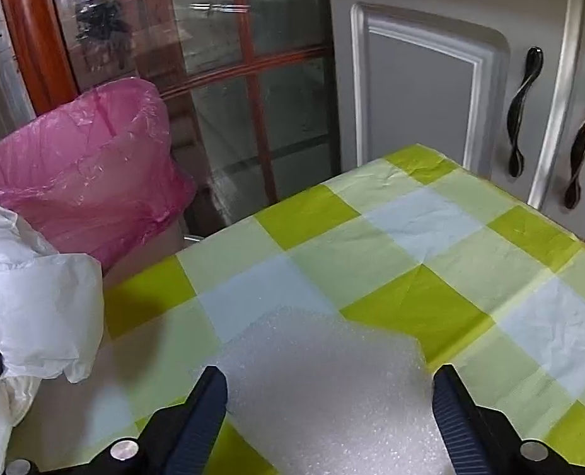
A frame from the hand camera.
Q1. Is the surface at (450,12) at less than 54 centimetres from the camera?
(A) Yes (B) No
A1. A

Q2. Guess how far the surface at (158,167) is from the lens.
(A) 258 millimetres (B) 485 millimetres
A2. A

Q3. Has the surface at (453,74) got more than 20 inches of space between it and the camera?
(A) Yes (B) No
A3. B

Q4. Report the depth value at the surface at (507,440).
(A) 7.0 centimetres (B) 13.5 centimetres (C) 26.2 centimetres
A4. A

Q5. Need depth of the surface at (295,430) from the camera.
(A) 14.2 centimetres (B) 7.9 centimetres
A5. A

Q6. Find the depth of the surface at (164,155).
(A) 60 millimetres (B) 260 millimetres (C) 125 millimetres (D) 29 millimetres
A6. B

